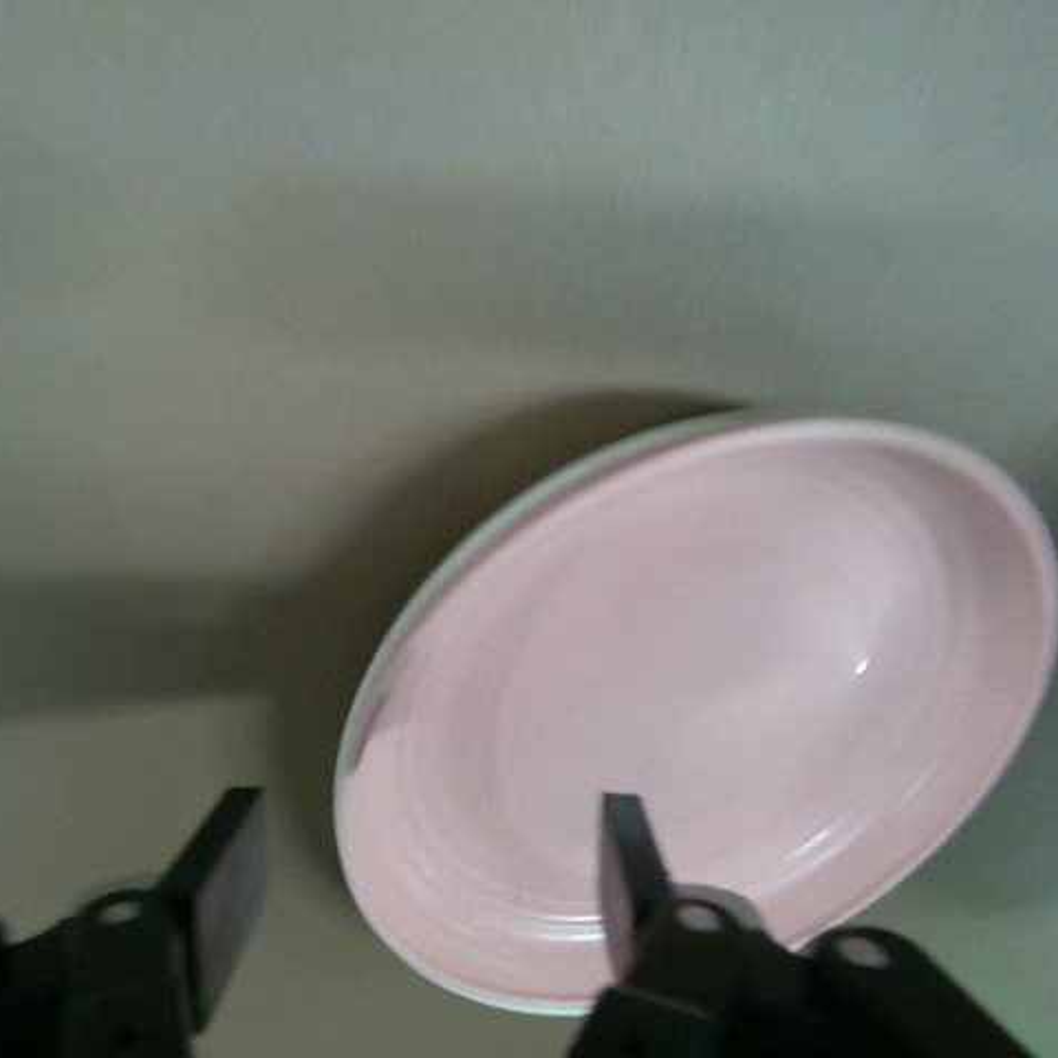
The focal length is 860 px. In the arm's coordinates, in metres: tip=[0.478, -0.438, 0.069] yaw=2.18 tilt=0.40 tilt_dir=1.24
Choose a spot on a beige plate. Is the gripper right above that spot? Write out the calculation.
Beige plate: pixel (483, 538)
Where the gripper would land: (396, 732)
Error right in the image: about 0.022 m
Error up in the image: about 0.048 m
Image right, in the arm's axes = (cos(yaw), sin(yaw)) = (cos(2.18), sin(2.18)) = (-0.572, 0.820)
Image up, in the arm's axes = (-sin(yaw), cos(yaw)) = (-0.820, -0.572)
Move = error right * image right + error up * image up = 0.022 * (-0.572, 0.820) + 0.048 * (-0.820, -0.572) = (-0.052, -0.009) m
New position = tip + move = (0.478, -0.438) + (-0.052, -0.009) = (0.426, -0.447) m
Length of the move = sqrt((-0.052)^2 + (-0.009)^2) = 0.053 m
Lined up (within 0.02 m)? 0.053 >= 0.02, so no
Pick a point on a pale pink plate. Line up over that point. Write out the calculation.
Pale pink plate: pixel (743, 684)
Where the gripper would land: (396, 732)
Error right in the image: about 0.097 m
Error up in the image: about -0.009 m, ignoring height (the point only appears above the landing spot because of the viewpoint)
Image right, in the arm's axes = (cos(yaw), sin(yaw)) = (cos(2.18), sin(2.18)) = (-0.572, 0.820)
Image up, in the arm's axes = (-sin(yaw), cos(yaw)) = (-0.820, -0.572)
Move = error right * image right + error up * image up = 0.097 * (-0.572, 0.820) + (-0.009) * (-0.820, -0.572) = (-0.048, 0.085) m
New position = tip + move = (0.478, -0.438) + (-0.048, 0.085) = (0.430, -0.353) m
Length of the move = sqrt((-0.048)^2 + 0.085^2) = 0.098 m
Lined up before the move (within 0.02 m)? 0.098 >= 0.02, so no
